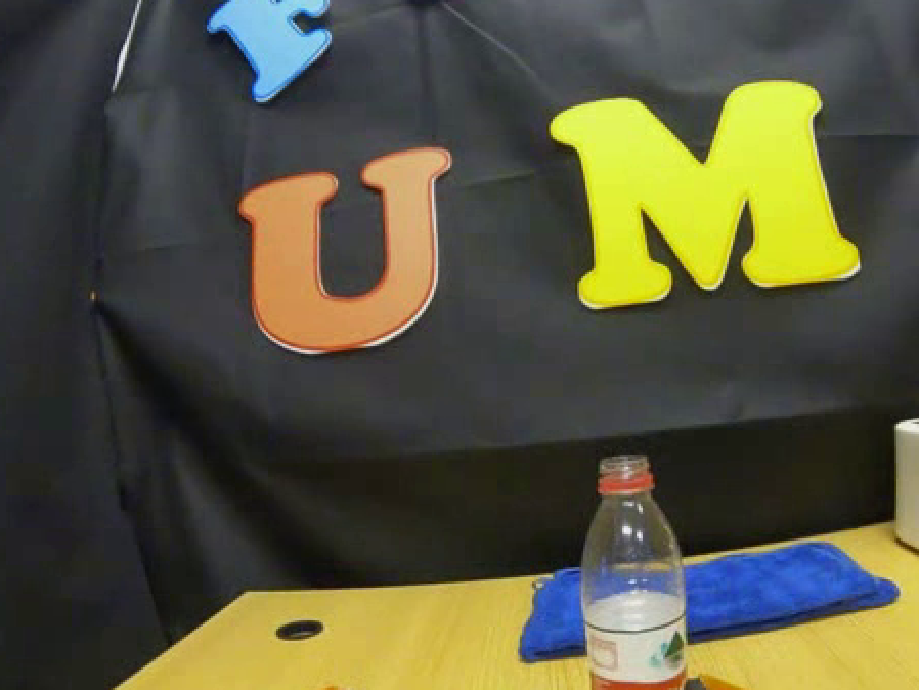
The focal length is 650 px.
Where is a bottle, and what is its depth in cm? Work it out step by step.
Location: (635, 564)
Opposite edges: (584, 618), (684, 618)
Span in pixels = 684 - 584 = 100 px
True span ~ 5.2 cm
Depth = focal length * true span / span in pixels = 650 * 5.2 / 100 = 33.8 cm
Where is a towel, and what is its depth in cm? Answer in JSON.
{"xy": [752, 590], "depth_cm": 54.6}
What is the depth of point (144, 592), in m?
0.727
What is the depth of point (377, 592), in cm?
71.1
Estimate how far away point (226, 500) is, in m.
0.780
